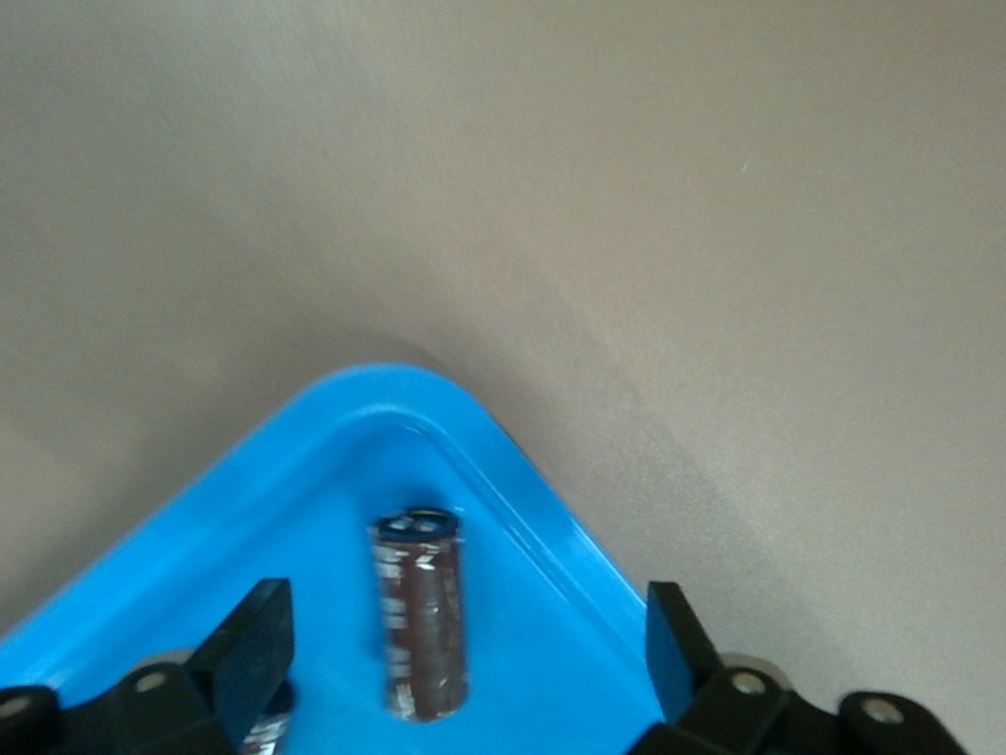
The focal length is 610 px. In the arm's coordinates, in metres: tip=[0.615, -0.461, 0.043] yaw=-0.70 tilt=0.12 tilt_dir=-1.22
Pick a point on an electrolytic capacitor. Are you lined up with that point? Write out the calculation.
Electrolytic capacitor: pixel (418, 609)
Going straight down, the gripper lands at: (466, 571)
Error right in the image ~ -0.014 m
Error up in the image ~ -0.008 m
Image right, in the arm's axes = (cos(yaw), sin(yaw)) = (cos(-0.70), sin(-0.70)) = (0.765, -0.644)
Image up, in the arm's axes = (-sin(yaw), cos(yaw)) = (0.644, 0.765)
Move = error right * image right + error up * image up = -0.014 * (0.765, -0.644) + (-0.008) * (0.644, 0.765) = (-0.016, 0.003) m
Goal = tip + move = (0.615, -0.461) + (-0.016, 0.003) = (0.599, -0.458) m
Distance to move = sqrt((-0.016)**2 + 0.003**2) = 0.016 m
Lined up (within 0.02 m)? 0.016 < 0.02, so yes
